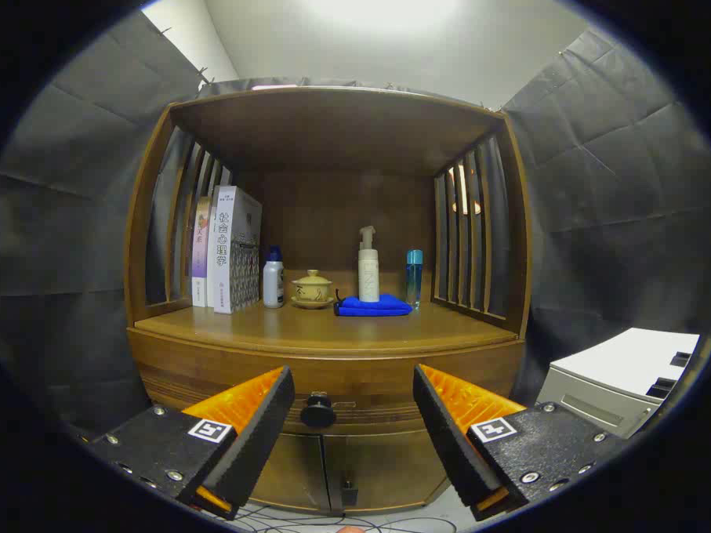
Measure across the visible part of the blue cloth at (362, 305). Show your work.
Actual size ≈ 13.2 cm
Edges: (335, 305), (408, 305)
Apparent size = 408 - 335 = 73 px
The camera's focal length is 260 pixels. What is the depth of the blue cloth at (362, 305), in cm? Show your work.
Depth = focal length * actual size / apparent size = 260 * 13.2 / 73 = 47.0 cm
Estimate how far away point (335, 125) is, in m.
0.377
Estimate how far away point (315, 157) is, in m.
0.517
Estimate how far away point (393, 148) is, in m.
0.460
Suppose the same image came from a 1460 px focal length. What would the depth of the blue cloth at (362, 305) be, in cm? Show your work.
Depth = focal length * actual size / apparent size = 1460 * 13.2 / 73 = 264.0 cm
